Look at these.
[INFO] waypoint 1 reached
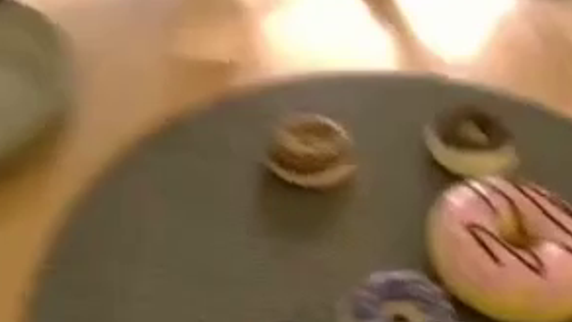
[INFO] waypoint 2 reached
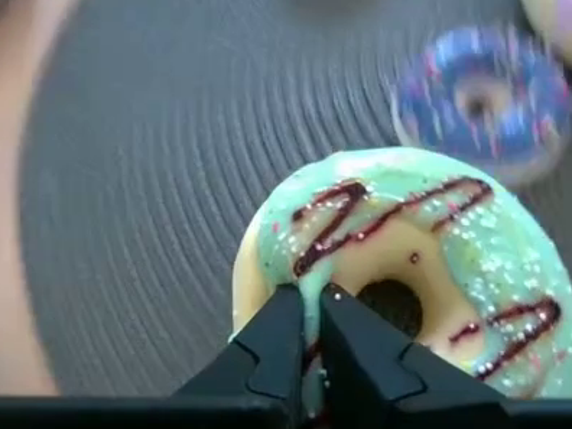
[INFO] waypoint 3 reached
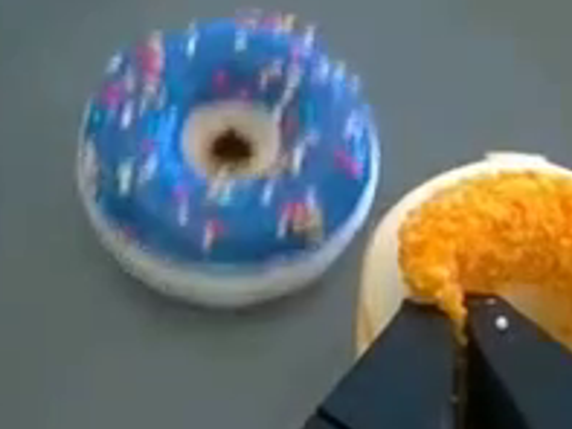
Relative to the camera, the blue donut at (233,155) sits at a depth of 6.0 in.
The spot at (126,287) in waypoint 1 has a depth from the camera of 11.0 in.
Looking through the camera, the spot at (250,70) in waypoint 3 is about 6.1 in away.
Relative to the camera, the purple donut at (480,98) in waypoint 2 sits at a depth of 5.4 in.
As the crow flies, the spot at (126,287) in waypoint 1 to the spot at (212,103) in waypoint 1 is 5.7 in.
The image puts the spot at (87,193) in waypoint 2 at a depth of 6.3 in.
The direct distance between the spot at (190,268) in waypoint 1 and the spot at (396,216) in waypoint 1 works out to 4.3 in.
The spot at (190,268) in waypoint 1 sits 11.5 in from the camera.
